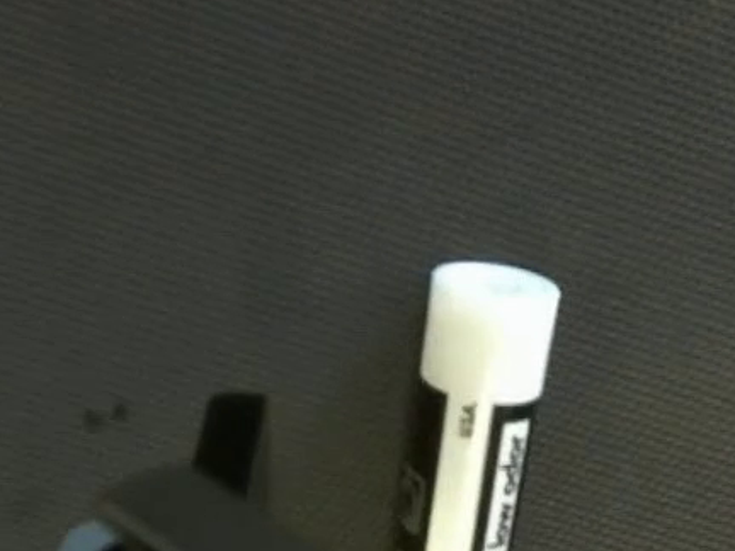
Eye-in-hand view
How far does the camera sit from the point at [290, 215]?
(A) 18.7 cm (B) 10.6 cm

A

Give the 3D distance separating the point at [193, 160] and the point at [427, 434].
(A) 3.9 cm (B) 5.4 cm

B

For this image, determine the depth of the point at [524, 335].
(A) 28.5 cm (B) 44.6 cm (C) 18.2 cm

C

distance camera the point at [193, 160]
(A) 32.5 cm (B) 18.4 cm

B

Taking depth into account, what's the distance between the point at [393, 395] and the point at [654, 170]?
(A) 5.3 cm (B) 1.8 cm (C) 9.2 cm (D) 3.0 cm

A

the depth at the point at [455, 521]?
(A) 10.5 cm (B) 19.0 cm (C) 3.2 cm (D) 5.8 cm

B

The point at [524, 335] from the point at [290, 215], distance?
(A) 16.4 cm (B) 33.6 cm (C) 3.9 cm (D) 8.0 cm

C

